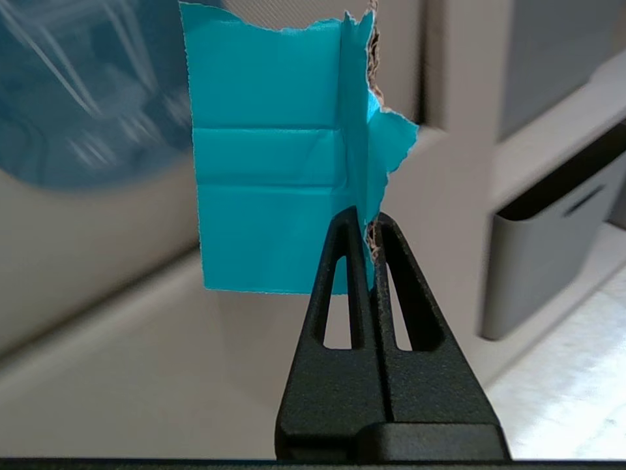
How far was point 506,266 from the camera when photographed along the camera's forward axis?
0.55 metres

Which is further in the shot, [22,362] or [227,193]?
[22,362]

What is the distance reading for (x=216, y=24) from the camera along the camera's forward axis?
0.397 ft

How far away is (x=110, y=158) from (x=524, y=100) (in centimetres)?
39.6

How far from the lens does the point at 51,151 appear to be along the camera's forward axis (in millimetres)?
161

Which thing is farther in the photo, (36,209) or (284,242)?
(36,209)

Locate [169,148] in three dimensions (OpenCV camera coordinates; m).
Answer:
(-0.062, -0.037, 0.185)

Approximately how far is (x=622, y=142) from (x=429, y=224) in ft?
1.44

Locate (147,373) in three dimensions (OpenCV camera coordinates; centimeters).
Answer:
(-8.6, 7.3, 22.2)

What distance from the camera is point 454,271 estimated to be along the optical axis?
1.224 feet

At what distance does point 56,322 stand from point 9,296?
0.03m

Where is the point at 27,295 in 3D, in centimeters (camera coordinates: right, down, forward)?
(-12.0, 2.5, 17.9)

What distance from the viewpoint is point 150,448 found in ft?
0.83

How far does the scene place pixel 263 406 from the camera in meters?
0.30

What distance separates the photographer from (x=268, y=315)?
0.26 meters

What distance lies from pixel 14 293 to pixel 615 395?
773mm

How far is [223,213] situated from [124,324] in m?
0.10

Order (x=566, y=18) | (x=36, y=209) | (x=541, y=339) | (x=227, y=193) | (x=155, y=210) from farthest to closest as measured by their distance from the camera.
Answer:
(x=541, y=339)
(x=566, y=18)
(x=155, y=210)
(x=36, y=209)
(x=227, y=193)

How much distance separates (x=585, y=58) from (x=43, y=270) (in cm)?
52.8

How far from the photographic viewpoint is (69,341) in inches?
7.70

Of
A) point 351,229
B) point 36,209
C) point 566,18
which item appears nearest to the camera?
point 351,229

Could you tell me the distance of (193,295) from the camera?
21.7 cm

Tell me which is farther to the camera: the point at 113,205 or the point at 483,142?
the point at 483,142
